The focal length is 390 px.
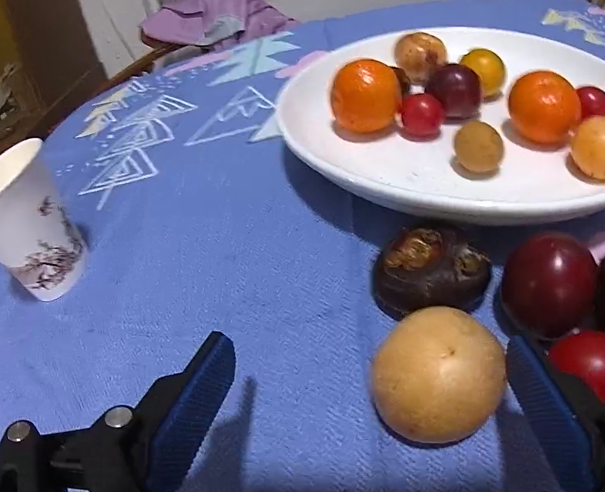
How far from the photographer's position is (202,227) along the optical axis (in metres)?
0.22

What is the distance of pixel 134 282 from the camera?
207mm

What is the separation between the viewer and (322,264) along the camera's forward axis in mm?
183

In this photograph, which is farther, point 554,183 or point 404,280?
point 554,183

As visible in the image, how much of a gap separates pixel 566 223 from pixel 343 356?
0.416 feet

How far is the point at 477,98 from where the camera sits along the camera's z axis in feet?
0.70

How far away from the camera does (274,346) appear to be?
0.16m

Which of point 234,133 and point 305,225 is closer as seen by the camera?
point 305,225

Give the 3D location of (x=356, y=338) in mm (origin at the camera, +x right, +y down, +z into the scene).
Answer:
(21, 37, 152)

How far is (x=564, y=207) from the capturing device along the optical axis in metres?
0.12

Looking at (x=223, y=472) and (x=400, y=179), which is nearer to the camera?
(x=223, y=472)

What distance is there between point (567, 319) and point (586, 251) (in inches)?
1.01

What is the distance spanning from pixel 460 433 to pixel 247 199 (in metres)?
0.17

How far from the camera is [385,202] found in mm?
161

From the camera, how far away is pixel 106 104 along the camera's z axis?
44.4 cm

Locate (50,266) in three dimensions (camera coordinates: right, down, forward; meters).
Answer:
(-0.156, 0.013, 0.203)

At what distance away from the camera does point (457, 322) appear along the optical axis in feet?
0.36

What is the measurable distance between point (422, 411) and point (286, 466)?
0.06m

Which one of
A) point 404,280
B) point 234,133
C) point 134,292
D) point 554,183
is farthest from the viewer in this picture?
point 234,133

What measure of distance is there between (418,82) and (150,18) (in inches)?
36.98

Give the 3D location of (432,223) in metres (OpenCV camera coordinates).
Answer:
(0.054, -0.009, 0.155)

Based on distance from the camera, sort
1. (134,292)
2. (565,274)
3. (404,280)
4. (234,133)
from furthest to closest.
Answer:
(234,133)
(134,292)
(404,280)
(565,274)

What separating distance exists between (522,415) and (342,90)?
19.5cm
